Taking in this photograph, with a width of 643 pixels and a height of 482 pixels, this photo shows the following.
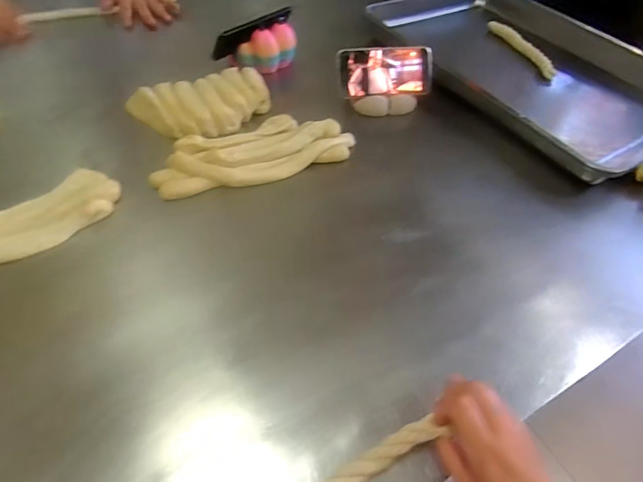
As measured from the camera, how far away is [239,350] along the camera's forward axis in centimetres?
61.7

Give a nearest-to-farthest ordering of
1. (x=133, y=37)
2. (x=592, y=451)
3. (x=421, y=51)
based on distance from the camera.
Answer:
1. (x=421, y=51)
2. (x=133, y=37)
3. (x=592, y=451)

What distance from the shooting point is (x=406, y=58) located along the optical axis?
71.7 centimetres

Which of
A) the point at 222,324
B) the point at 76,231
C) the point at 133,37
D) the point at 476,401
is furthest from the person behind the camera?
the point at 133,37

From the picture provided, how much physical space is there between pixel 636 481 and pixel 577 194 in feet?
4.13

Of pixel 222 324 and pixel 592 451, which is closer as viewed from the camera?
pixel 222 324

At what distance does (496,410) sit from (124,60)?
0.96 metres

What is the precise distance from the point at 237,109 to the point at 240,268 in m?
0.24

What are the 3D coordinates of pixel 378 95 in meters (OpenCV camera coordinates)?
(0.096, -0.240, 0.720)

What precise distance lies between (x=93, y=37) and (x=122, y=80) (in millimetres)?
91

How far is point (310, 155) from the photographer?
0.63 metres

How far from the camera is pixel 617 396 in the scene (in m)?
1.34

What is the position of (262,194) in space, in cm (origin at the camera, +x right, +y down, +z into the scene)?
(-7.9, -6.4, 61.3)

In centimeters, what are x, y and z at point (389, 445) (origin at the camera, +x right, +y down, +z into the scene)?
(5.9, 17.3, 37.6)

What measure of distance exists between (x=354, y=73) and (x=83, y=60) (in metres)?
0.61

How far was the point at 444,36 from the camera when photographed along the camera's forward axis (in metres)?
1.11

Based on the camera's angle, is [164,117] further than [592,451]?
No

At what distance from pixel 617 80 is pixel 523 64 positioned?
18.1 centimetres

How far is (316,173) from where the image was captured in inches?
25.24

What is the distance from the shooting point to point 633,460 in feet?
4.46

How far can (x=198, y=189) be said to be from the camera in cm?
58.8

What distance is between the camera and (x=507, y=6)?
3.241 ft

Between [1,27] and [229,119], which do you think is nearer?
[229,119]
